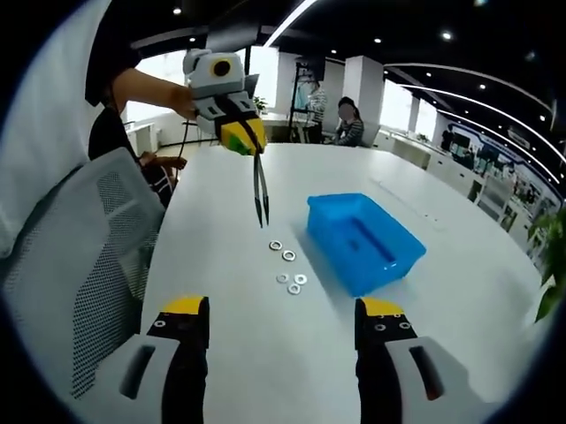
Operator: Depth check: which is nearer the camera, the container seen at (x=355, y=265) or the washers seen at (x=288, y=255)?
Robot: The container
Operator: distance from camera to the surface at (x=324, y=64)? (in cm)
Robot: 140.3 centimetres
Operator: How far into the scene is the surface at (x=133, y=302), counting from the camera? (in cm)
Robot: 17.8 centimetres
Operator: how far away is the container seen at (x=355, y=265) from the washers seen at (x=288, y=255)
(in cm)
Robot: 9.6 centimetres
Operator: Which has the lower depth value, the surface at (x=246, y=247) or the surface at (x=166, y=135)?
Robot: The surface at (x=246, y=247)
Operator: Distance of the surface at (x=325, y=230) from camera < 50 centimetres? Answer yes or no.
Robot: Yes
